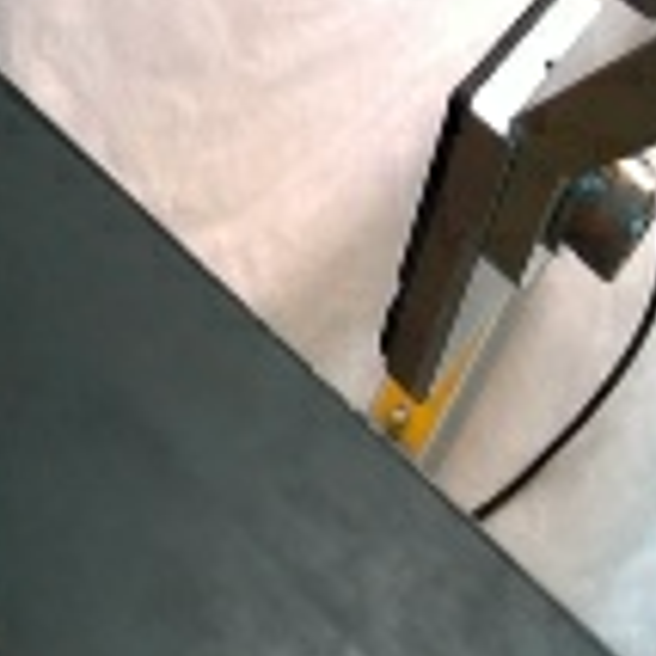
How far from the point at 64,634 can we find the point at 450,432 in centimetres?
25.3

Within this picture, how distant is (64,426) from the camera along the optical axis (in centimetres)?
45.8

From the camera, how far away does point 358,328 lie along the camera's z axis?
1.922ft

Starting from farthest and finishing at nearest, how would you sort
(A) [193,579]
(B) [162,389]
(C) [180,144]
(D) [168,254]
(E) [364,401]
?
(C) [180,144]
(E) [364,401]
(D) [168,254]
(B) [162,389]
(A) [193,579]

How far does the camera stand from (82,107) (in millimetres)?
671

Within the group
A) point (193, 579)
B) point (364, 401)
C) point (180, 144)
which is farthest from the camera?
point (180, 144)

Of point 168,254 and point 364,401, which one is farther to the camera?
point 364,401

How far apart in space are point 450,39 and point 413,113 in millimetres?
40

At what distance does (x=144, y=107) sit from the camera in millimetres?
659

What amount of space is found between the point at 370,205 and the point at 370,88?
0.058 m

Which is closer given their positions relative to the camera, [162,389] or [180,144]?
[162,389]

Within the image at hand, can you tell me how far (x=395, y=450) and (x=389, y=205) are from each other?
146mm

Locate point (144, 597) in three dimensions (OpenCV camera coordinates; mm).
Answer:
(-81, 89, 418)

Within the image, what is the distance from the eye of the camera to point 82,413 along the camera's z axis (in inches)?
18.24

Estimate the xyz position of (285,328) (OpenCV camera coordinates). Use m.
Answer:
(-0.028, 0.000, 0.599)

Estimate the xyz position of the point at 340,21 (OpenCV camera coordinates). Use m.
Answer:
(0.007, -0.149, 0.629)

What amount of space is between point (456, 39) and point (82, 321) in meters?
0.265

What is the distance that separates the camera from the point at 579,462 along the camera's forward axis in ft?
1.825

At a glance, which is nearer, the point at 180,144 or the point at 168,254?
the point at 168,254

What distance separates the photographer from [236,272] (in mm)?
614

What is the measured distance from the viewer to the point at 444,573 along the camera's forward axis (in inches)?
17.84

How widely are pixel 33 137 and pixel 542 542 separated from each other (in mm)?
339

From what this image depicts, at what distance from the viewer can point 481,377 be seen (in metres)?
0.577
